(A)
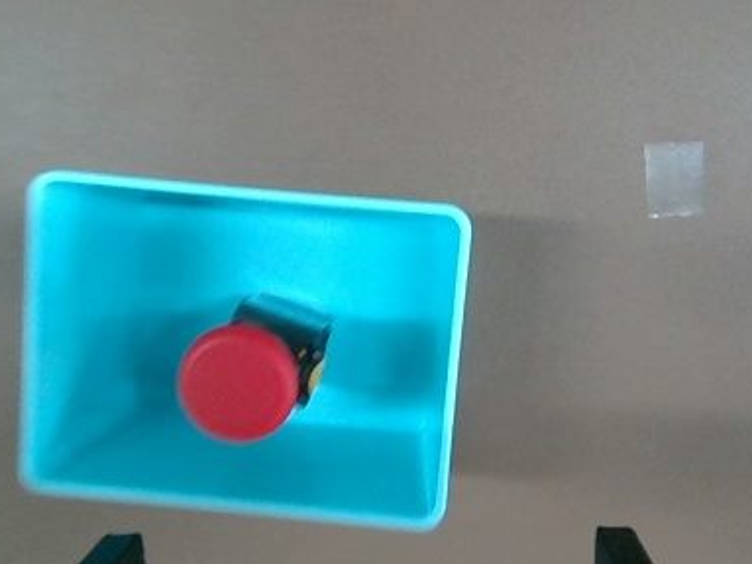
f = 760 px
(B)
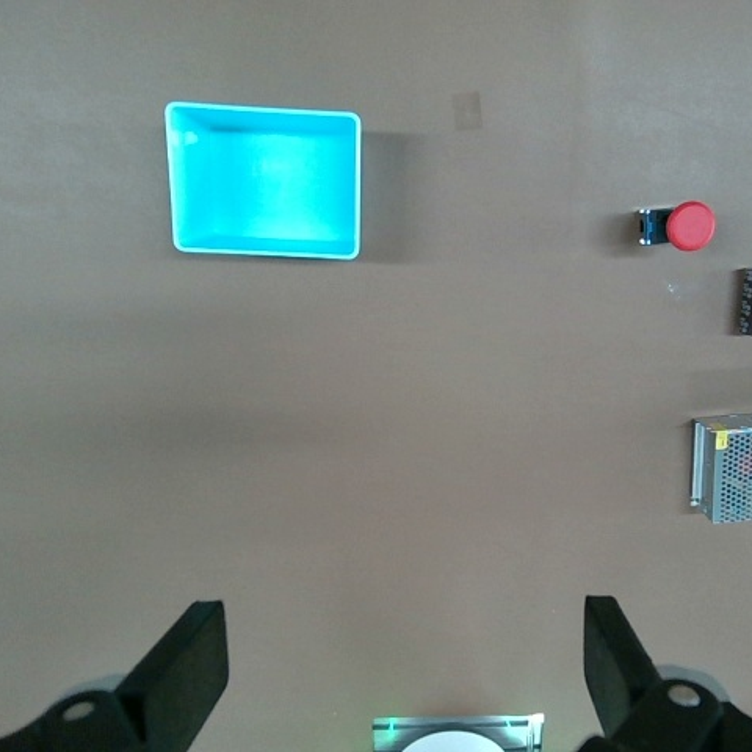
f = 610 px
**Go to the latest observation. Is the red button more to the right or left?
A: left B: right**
B: right

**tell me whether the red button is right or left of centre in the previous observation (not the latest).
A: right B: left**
B: left

